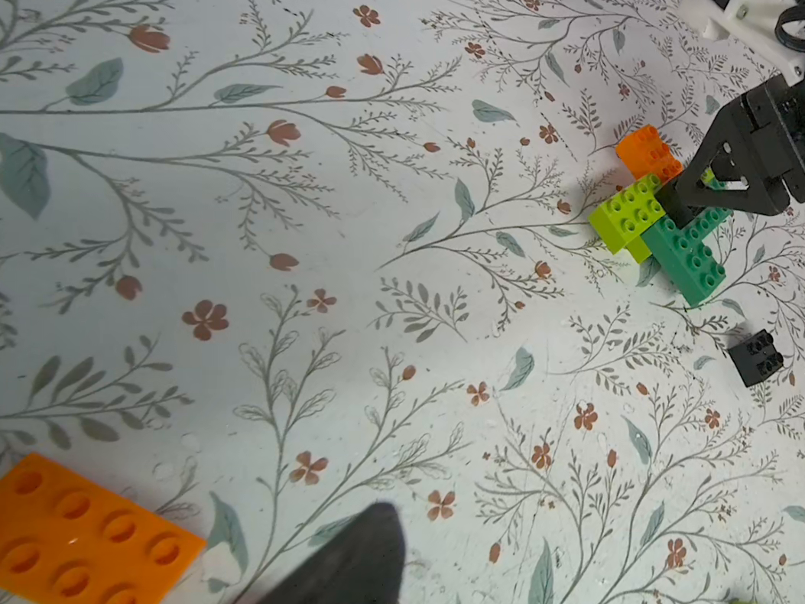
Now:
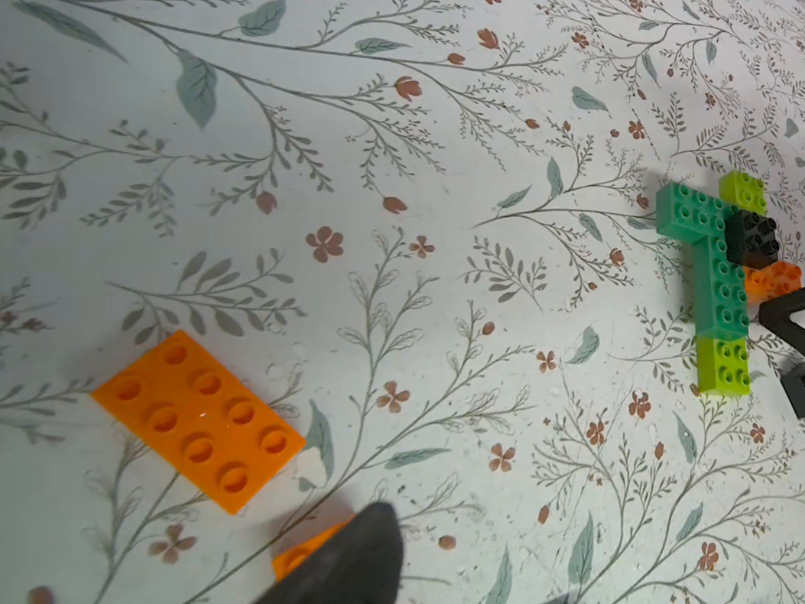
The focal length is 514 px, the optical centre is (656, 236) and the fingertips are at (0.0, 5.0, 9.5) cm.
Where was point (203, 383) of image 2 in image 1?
[67, 506]
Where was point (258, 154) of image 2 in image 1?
[111, 235]
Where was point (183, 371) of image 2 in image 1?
[40, 499]
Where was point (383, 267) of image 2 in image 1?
[279, 332]
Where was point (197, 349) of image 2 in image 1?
[56, 470]
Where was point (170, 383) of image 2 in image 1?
[26, 515]
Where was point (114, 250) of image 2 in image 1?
out of view
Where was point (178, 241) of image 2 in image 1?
[22, 351]
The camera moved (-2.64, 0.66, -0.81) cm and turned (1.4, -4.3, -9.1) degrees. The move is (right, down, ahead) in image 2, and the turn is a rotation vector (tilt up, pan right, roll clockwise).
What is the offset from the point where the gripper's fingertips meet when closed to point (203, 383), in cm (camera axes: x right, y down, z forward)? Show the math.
In image 1: (67, 506)
Lens distortion: small
With the camera's turn undone = (67, 506) rotated by (-1.4, 4.3, 9.1) degrees = (111, 412)
Parallax in x = 111 − 203 = -92 px
Pixels from centre = 111 − 656 = -545 px
Depth = (focal length × move right − pixels from centre × move ahead) ÷ parallax = (514 × (-2.64) − (-545) × (-0.81)) ÷ (-92) = (-1356.96 − 441.45) ÷ (-92) = -1798.41 ÷ (-92) = 19.5 cm
Right of the camera ≈ -17.1 cm
Down from the camera ≈ 5.2 cm
From the fingertips = (right, down, depth) − fingertips = (-17.1, 5.2, 19.5) − (0.0, 5.0, 9.5) = (-17.1, 0.2, 10.0) cm
Would the fingertips close on that exact spot? no
